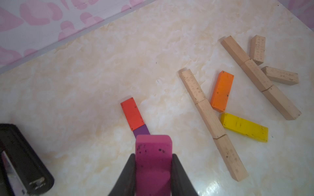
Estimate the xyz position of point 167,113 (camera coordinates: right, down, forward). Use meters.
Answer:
(0.031, 0.034, 0.245)

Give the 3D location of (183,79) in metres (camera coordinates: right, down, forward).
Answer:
(0.070, -0.040, 0.259)

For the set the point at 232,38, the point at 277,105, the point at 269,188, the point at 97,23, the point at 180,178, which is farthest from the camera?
the point at 97,23

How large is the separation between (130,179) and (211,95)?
0.248 metres

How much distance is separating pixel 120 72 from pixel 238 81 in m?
0.291

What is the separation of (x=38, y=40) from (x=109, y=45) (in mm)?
182

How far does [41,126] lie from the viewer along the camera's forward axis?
0.232 meters

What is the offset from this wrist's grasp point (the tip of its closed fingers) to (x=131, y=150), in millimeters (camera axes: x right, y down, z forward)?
(-44, 51, 129)

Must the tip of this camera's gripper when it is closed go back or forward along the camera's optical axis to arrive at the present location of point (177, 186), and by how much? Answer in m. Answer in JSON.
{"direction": "back", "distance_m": 0.026}

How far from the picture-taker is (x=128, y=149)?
22.5 cm

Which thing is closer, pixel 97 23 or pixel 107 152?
pixel 107 152

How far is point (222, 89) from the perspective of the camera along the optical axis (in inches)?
9.79

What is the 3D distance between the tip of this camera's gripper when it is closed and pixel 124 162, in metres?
0.153

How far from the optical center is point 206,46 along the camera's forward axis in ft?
0.967

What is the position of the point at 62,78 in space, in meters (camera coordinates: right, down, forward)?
(-0.216, -0.042, 0.261)

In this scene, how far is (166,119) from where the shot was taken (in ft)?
0.794

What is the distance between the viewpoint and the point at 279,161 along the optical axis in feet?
0.740

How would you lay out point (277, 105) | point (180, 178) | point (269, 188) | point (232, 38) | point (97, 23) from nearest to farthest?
point (180, 178)
point (269, 188)
point (277, 105)
point (232, 38)
point (97, 23)

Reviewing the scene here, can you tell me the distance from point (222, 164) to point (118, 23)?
1.344ft

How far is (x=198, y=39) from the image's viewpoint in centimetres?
30.0

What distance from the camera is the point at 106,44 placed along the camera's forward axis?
0.951ft

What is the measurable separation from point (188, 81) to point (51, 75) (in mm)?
323

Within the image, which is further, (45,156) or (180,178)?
(45,156)

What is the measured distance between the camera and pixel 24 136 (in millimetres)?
226

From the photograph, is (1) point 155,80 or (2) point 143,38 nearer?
(1) point 155,80

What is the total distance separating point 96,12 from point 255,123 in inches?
18.89

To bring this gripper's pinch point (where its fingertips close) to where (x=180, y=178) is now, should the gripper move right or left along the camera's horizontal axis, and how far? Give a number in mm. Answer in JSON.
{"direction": "right", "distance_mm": 17}
